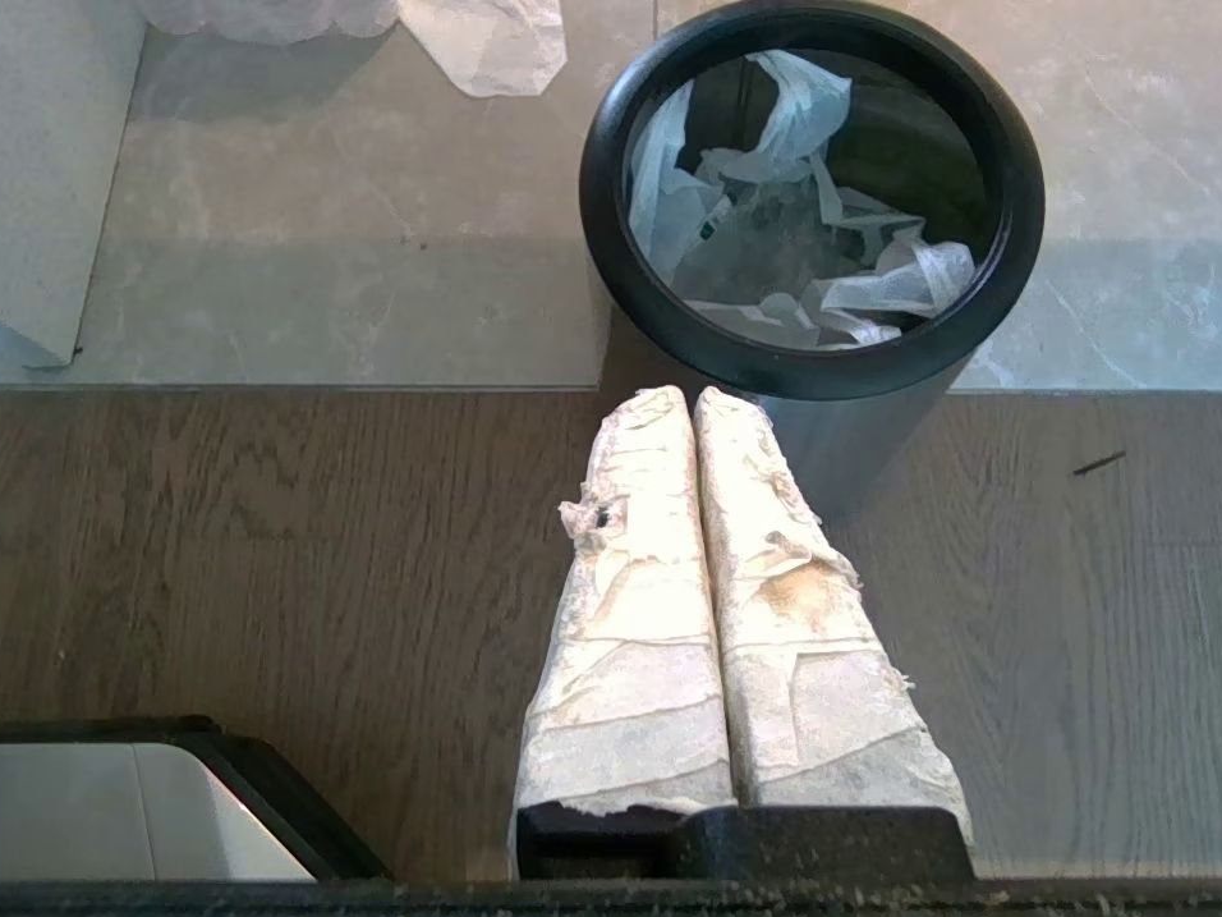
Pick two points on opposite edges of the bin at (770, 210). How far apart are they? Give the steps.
Actual size ~ 21.6 cm
Opposite edges: (597, 111), (988, 336)
Apparent size = sqrt((988 - 597)**2 + (336 - 111)**2) = 451 px
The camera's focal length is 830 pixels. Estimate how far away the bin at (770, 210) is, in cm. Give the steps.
Distance = focal length * actual size / apparent size = 830 * 21.6 / 451 = 39.8 cm
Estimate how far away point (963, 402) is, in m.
0.716
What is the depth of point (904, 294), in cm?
39.9
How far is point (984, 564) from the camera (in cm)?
67.9
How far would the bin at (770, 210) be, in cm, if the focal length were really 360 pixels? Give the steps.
Distance = focal length * actual size / apparent size = 360 * 21.6 / 451 = 17.2 cm
